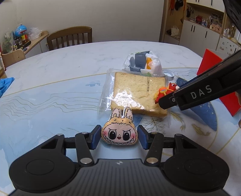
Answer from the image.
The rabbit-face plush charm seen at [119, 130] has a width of 4.2 cm.
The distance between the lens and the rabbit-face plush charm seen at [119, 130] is 14.1 cm.
